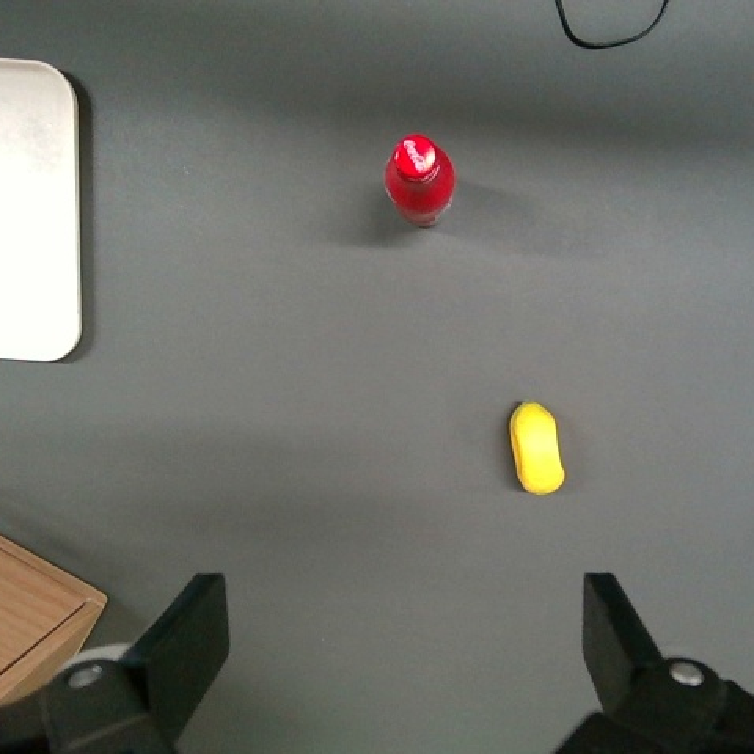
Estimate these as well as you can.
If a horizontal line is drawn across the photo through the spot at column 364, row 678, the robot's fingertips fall above it.
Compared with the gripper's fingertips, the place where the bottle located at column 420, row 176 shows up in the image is higher.
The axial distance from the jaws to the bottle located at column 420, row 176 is 251 millimeters.
